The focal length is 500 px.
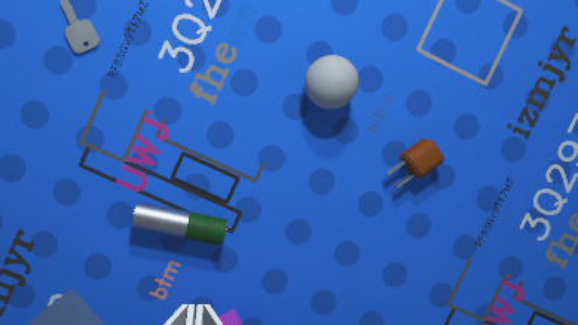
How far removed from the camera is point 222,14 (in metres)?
0.385

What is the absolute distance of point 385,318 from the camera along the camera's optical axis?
428 millimetres

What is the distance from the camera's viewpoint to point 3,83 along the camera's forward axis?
14.15 inches

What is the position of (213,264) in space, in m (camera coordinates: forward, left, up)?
(0.398, 0.061, -0.082)

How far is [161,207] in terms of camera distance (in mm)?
375

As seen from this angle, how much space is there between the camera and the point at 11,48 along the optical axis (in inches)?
14.12

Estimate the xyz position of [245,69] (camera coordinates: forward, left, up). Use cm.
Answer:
(39.2, 3.4, 7.3)

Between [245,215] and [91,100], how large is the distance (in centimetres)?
14.9

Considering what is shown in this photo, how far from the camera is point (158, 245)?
389 mm

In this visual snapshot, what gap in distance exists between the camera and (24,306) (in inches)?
14.71

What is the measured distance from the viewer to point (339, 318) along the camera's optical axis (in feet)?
1.381
